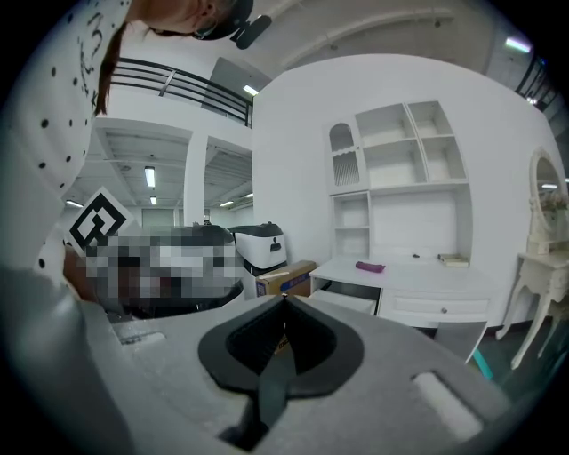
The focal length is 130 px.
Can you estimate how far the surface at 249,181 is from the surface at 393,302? 14.0ft
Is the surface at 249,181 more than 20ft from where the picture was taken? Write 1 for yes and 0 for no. 0
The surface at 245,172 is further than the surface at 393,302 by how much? 9.5ft
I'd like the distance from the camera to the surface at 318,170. 4.2ft
